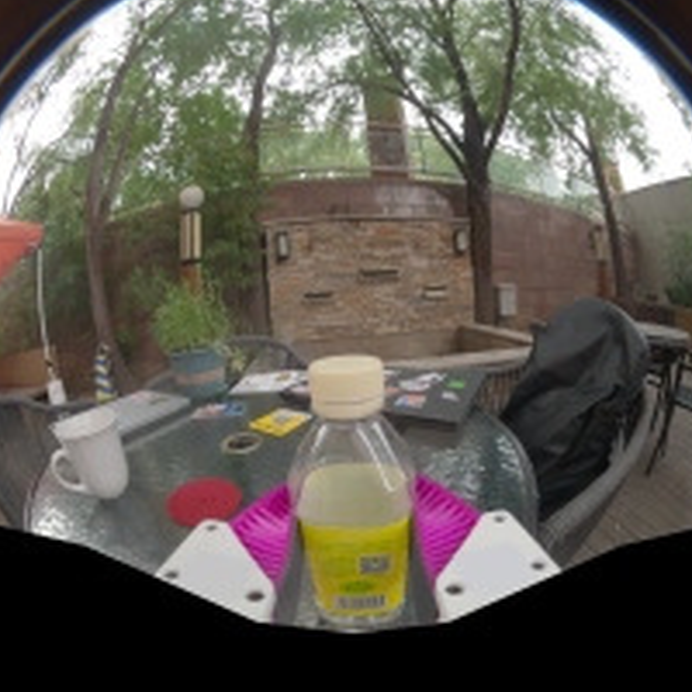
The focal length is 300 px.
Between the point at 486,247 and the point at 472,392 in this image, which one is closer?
the point at 472,392

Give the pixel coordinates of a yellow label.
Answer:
[354,558]

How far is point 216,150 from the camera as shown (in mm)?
2564

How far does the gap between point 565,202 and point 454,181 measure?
2216mm

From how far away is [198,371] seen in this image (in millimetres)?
611

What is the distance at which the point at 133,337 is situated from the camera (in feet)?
9.652

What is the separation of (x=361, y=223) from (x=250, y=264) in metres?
1.366

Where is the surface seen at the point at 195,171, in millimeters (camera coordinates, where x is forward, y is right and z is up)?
(2555, -1639, 1908)

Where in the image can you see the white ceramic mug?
(91, 451)

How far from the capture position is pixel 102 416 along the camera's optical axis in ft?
0.903

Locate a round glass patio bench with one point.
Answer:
(174, 441)

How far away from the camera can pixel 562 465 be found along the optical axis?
1.219ft

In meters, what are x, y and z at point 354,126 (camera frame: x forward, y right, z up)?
(3.206, 0.088, 2.915)

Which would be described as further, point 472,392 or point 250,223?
point 250,223

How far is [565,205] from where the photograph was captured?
3637mm

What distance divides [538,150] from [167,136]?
5.390 metres

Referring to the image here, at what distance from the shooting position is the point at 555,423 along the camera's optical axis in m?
0.418

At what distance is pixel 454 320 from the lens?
145.77 inches

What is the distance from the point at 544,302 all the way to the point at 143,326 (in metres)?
5.558

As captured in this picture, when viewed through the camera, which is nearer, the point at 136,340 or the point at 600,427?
the point at 600,427
